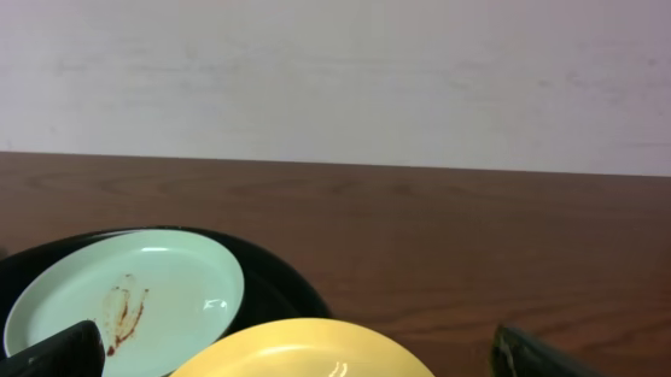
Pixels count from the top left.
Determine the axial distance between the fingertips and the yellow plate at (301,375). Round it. 0.12 m.
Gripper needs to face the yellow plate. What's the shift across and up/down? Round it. Right 0.01 m; down 0.13 m.
